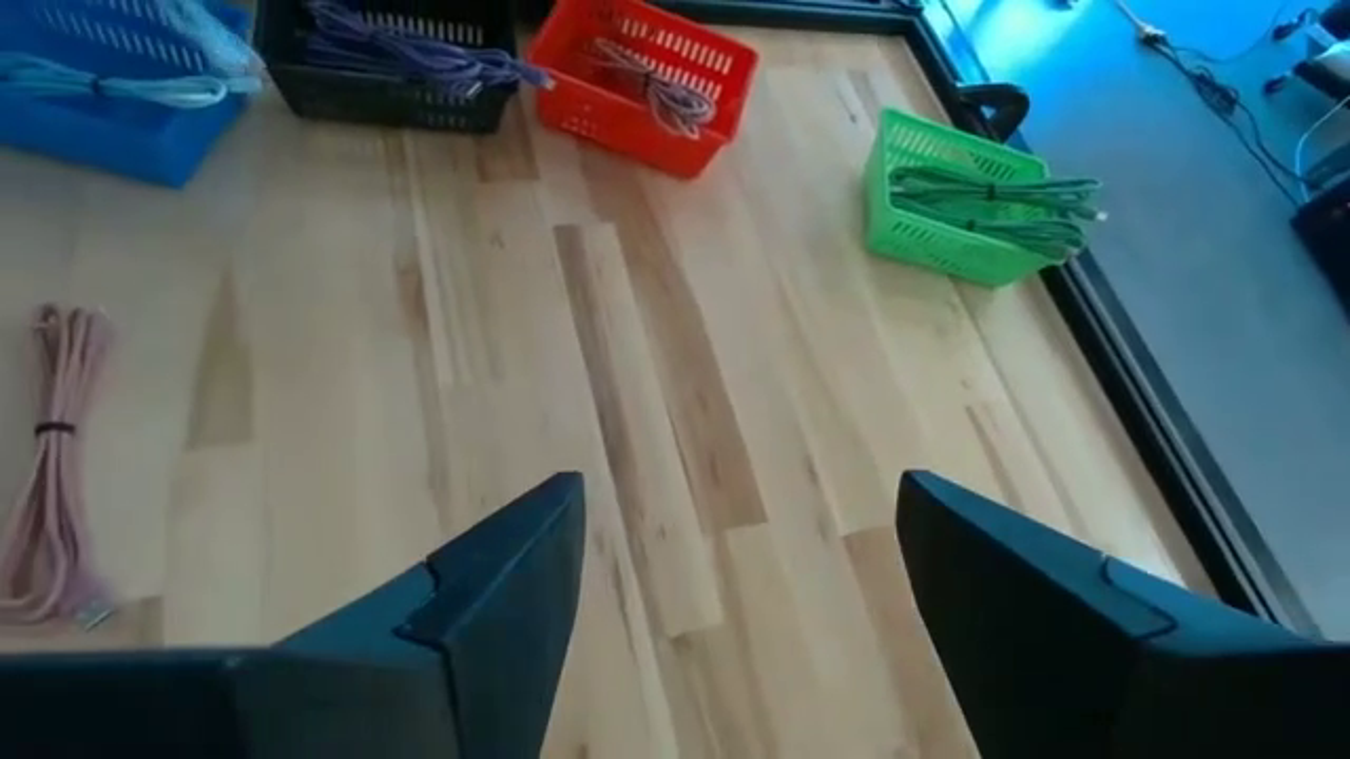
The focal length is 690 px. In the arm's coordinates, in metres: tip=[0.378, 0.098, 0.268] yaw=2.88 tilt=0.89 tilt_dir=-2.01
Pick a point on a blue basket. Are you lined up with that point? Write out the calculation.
Blue basket: pixel (148, 140)
Where the gripper would land if it went straight down: (590, 679)
Offset right in the picture ≈ -0.270 m
Offset up in the picture ≈ 0.260 m
Picture right, in the arm's axes = (cos(yaw), sin(yaw)) = (cos(2.88), sin(2.88)) = (-0.966, 0.259)
Picture up, in the arm's axes = (-sin(yaw), cos(yaw)) = (-0.259, -0.966)
Move = offset right × picture right + offset up × picture up = -0.270 × (-0.966, 0.259) + 0.260 × (-0.259, -0.966) = (0.193, -0.321) m
Goal = tip + move = (0.378, 0.098) + (0.193, -0.321) = (0.571, -0.223) m
Distance to move = √(0.193² + (-0.321)²) = 0.375 m
Lined up (within 0.02 m)? 0.375 ≥ 0.02, so no
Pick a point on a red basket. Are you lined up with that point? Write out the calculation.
Red basket: pixel (593, 106)
Where the gripper would land if it went straight down: (590, 679)
Offset right in the picture ≈ -0.031 m
Offset up in the picture ≈ 0.366 m
Picture right, in the arm's axes = (cos(yaw), sin(yaw)) = (cos(2.88), sin(2.88)) = (-0.966, 0.259)
Picture up, in the arm's axes = (-sin(yaw), cos(yaw)) = (-0.259, -0.966)
Move = offset right × picture right + offset up × picture up = -0.031 × (-0.966, 0.259) + 0.366 × (-0.259, -0.966) = (-0.065, -0.362) m
Goal = tip + move = (0.378, 0.098) + (-0.065, -0.362) = (0.313, -0.264) m
Distance to move = √((-0.065)² + (-0.362)²) = 0.368 m
Lined up (within 0.02 m)? 0.368 ≥ 0.02, so no
